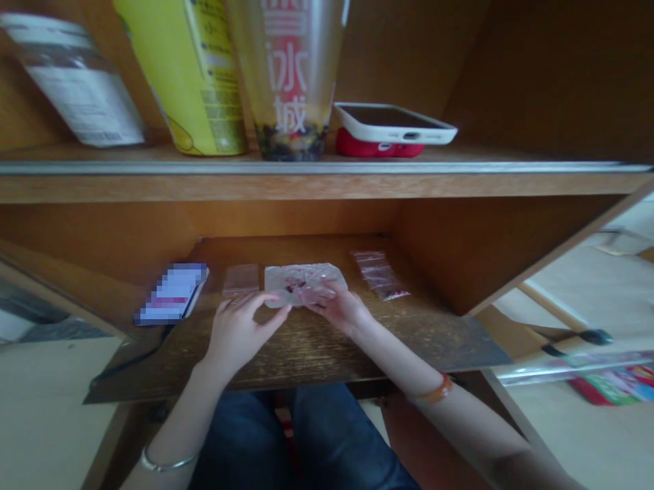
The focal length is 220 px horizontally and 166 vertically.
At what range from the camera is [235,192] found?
153 millimetres

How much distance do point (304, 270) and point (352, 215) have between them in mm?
255

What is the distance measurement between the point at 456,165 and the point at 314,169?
0.108m

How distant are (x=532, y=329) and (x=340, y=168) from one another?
0.623 meters

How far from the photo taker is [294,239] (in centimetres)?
62.2

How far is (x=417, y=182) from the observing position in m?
0.172

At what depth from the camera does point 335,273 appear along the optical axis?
500mm

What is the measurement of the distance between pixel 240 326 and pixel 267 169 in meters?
0.231

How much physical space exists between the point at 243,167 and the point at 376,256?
1.419 feet

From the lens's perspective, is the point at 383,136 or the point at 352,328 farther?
the point at 352,328

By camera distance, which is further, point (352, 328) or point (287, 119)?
point (352, 328)

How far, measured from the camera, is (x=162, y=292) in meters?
0.382

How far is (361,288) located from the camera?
46.7 centimetres

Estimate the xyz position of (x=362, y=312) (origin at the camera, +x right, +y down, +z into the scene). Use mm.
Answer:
(49, 129, 314)

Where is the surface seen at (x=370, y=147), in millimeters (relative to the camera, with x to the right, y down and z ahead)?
(40, -124, 213)

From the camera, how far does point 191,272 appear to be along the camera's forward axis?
0.419m

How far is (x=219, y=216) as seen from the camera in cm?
53.5

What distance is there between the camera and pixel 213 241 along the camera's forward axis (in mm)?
588

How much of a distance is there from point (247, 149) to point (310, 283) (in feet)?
1.150

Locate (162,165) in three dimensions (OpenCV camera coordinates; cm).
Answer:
(-11.2, -7.2, 13.9)
